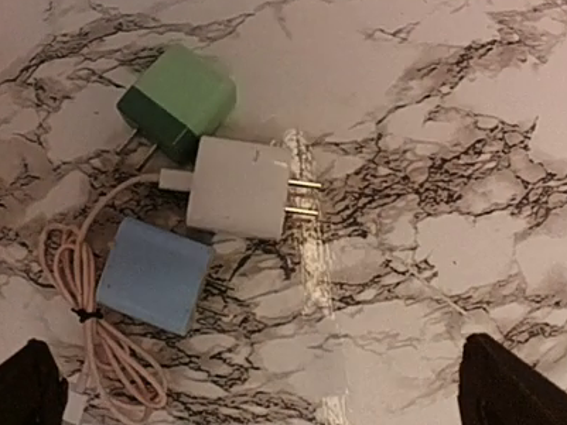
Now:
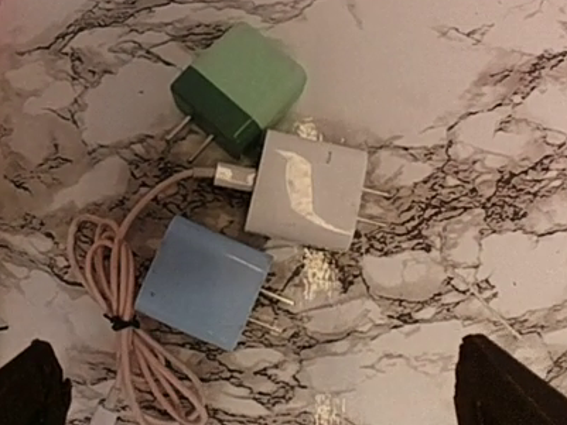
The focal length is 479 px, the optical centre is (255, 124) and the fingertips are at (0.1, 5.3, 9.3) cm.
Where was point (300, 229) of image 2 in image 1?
[234, 221]
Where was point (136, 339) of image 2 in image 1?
[101, 330]
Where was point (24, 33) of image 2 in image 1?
out of view
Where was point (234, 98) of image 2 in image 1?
[170, 110]
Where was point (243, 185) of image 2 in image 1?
[184, 187]
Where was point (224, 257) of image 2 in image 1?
[171, 251]
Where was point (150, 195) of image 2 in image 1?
[104, 201]
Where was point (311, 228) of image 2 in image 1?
[244, 220]
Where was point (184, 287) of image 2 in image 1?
[137, 279]
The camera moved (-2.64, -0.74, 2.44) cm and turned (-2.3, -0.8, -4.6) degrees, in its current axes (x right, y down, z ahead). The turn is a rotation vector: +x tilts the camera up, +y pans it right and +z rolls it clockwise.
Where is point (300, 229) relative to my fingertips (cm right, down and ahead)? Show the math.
Same point in image 1: (234, 221)
Lens distortion: small
Corrected for the turn = (234, 221) rotated by (2.3, 0.8, 4.6) degrees = (234, 199)
Parallax in x = 234 - 300 = -66 px
Pixels from centre = 234 - 255 = -21 px
Depth = (focal length × move right - pixels from centre × move ahead) / parallax = (479 × (-2.64) - (-21) × 2.44) / (-66) = (-1264.56 - (-51.24)) / (-66) = -1213.32 / (-66) = 18.4 cm
Right of the camera = (x - centre x) × depth / focal length = (300 - 255) × 18.4 / 479 = 1.7 cm
Down from the camera = (y - centre y) × depth / focal length = (229 - 124) × 18.4 / 479 = 4.0 cm
Offset = (right, down, depth) - fingertips = (1.7, 4.0, 18.4) - (0.1, 5.3, 9.3) = (1.6, -1.3, 9.1) cm
Between the fingers? no
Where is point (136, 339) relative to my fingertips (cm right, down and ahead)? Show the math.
Same point in image 1: (101, 330)
Lens distortion: noticeable, but triangulation still works here
Corrected for the turn = (101, 330) rotated by (2.3, 0.8, 4.6) degrees = (96, 294)
Parallax in y = 294 - 339 = -45 px
Pixels from centre = 294 - 124 = 170 px
Depth = (focal length × move down - pixels from centre × move ahead) / parallax = (479 × (-0.74) - 170 × 2.44) / (-45) = (-354.46 - 414.8) / (-45) = -769.26 / (-45) = 17.1 cm
Right of the camera ≈ -4.7 cm
Down from the camera ≈ 8.4 cm
Offset = (right, down, depth) - fingertips = (-4.7, 8.4, 17.1) - (0.1, 5.3, 9.3) = (-4.8, 3.1, 7.8) cm
Between the fingers? no
